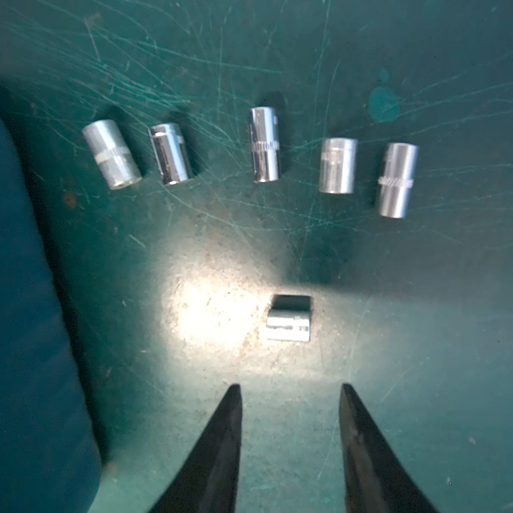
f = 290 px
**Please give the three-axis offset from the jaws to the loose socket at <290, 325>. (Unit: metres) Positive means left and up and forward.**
0.00, 0.00, 0.04

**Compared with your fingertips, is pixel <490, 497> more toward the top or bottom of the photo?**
bottom

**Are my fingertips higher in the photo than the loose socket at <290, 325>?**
no

